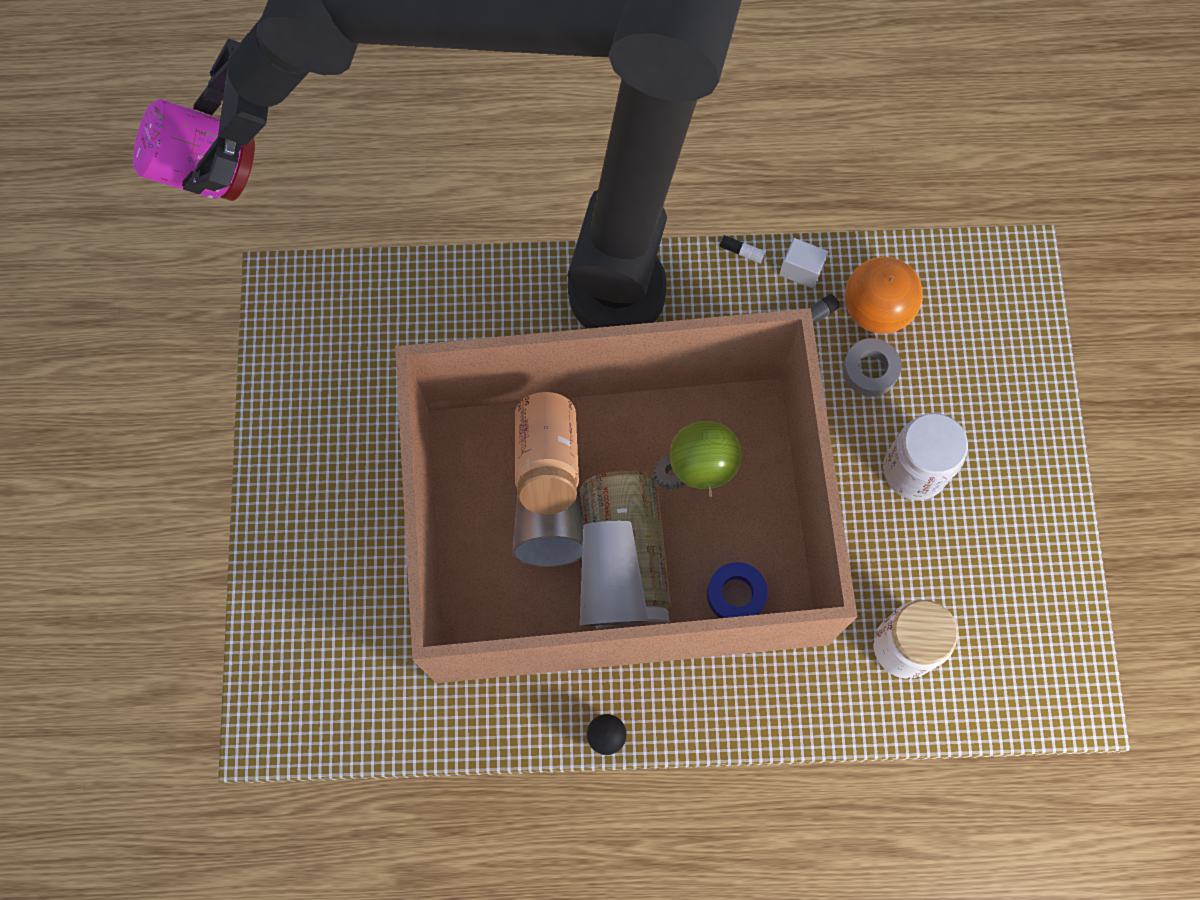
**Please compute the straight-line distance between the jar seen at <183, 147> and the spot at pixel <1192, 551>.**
1.76 m

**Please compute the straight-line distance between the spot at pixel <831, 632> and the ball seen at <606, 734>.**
0.24 m

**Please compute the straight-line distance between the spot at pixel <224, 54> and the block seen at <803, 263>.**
0.64 m

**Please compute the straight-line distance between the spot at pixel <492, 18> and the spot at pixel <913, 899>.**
1.62 m

